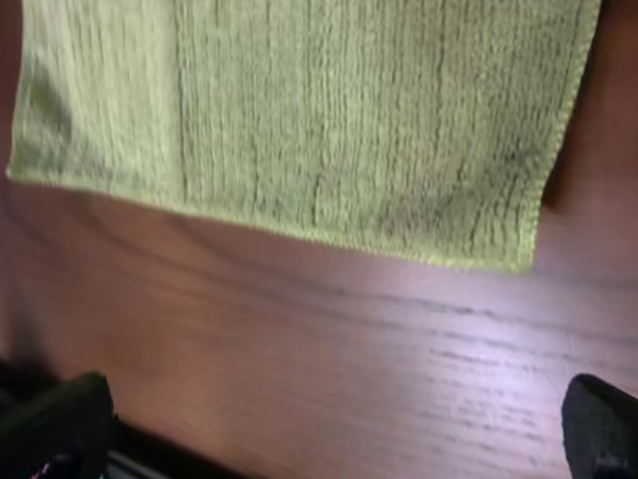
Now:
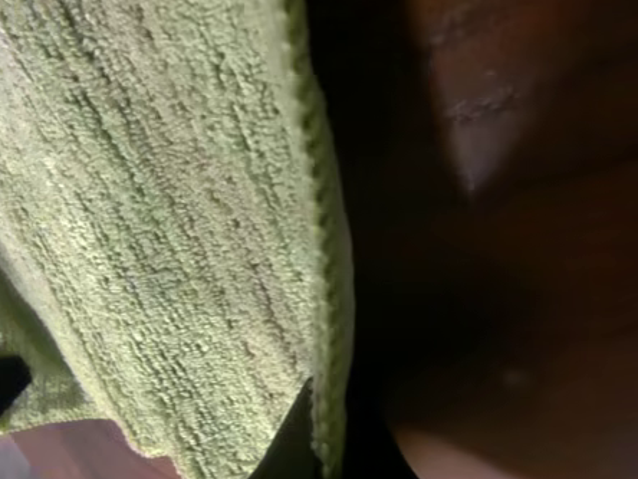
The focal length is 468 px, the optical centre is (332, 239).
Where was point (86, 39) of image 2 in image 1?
out of view
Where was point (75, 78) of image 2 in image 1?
out of view
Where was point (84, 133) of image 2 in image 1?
out of view
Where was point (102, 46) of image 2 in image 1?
out of view
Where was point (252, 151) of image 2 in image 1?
out of view
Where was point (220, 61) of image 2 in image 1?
out of view
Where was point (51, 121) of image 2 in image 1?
out of view
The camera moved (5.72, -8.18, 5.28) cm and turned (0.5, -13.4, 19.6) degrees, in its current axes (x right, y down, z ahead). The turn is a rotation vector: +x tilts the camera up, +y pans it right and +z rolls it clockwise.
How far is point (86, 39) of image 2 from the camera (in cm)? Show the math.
Same point in image 1: out of view, so can't triangulate
Depth ~ 9.8 cm
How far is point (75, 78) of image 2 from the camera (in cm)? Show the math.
Same point in image 1: out of view, so can't triangulate
Depth ~ 10.7 cm
